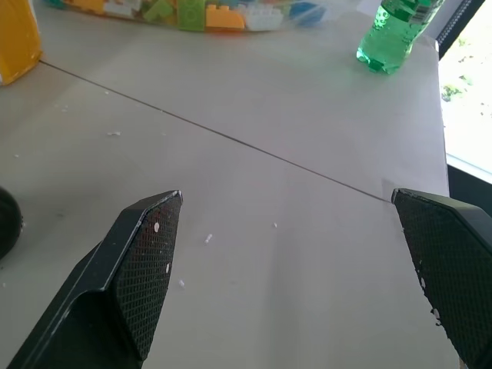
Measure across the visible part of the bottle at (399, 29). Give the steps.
Actual size ≈ 5.9 cm
Endpoints: (376, 14), (414, 39)
Size in pixels = √((414 − 376)² + (39 − 14)²) = 45 px
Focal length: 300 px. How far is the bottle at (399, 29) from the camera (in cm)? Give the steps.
Depth = focal length × actual size ÷ size in pixels = 300 × 5.9 ÷ 45 = 39.3 cm
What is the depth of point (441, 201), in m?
0.08
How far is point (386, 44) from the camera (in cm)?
39.9
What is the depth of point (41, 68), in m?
0.29
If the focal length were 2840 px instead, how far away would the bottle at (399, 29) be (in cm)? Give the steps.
Depth = focal length × actual size ÷ size in pixels = 2840 × 5.9 ÷ 45 = 372.4 cm
